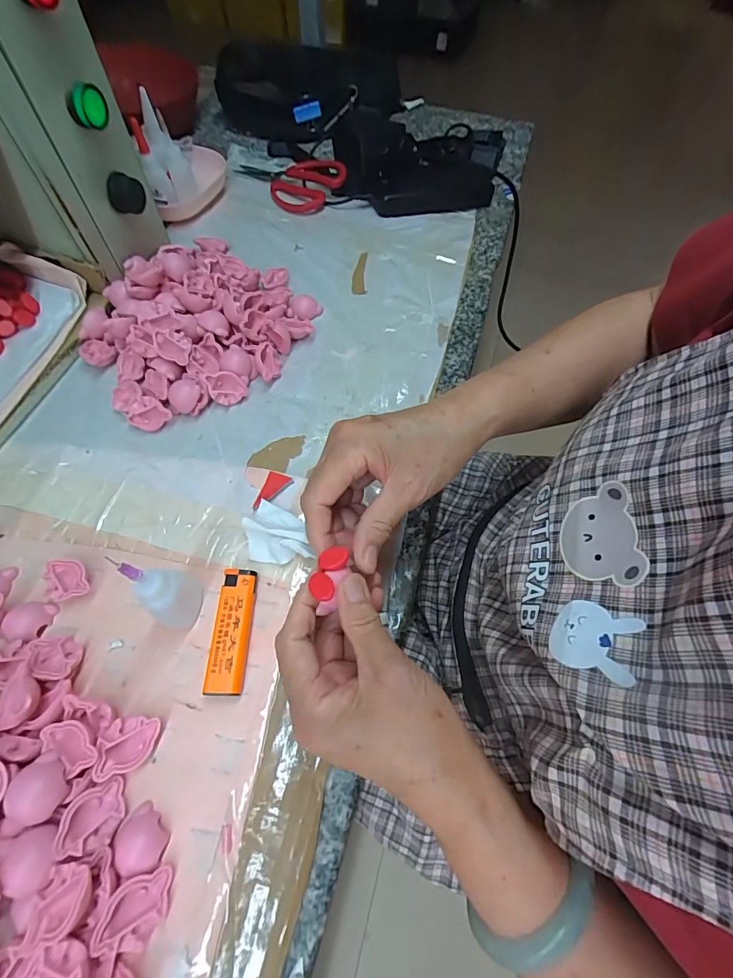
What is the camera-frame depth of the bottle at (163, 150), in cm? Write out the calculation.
Edge pixels: (138, 87), (180, 202)
True size across the view ~ 13.7 cm
Size in pixels = sqrt((180 - 138)**2 + (202 - 87)**2) = 122 px
Focal length ~ 410 px
Distance = focal length * true size / size in pixels = 410 * 13.7 / 122 = 46.0 cm
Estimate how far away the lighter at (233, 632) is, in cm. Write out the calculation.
Edge pixels: (241, 569), (221, 696)
True size across the view ~ 8.7 cm
Size in pixels = sqrt((241 - 221)**2 + (696 - 569)**2) = 129 px
Distance = focal length * true size / size in pixels = 410 * 8.7 / 129 = 27.7 cm
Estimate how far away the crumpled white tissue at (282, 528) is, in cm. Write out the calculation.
Edge pixels: (244, 531), (305, 531)
True size across the view ~ 4.6 cm
Size in pixels = 305 - 244 = 61 px
Distance = focal length * true size / size in pixels = 410 * 4.6 / 61 = 30.9 cm
